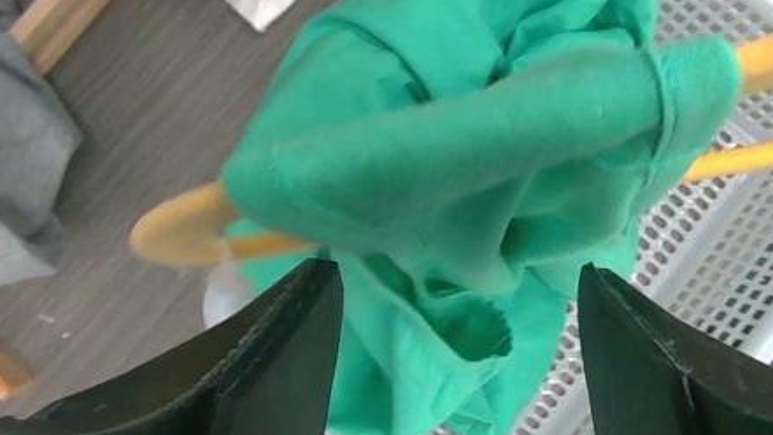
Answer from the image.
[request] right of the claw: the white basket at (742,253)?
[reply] yes
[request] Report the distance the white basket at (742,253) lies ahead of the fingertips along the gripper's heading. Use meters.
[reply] Around 0.165 m to go.
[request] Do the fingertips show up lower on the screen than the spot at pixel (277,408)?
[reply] No.
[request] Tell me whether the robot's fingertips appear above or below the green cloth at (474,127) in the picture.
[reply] The robot's fingertips appear below the green cloth at (474,127) in the picture.
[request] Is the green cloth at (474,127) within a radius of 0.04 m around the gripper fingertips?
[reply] no
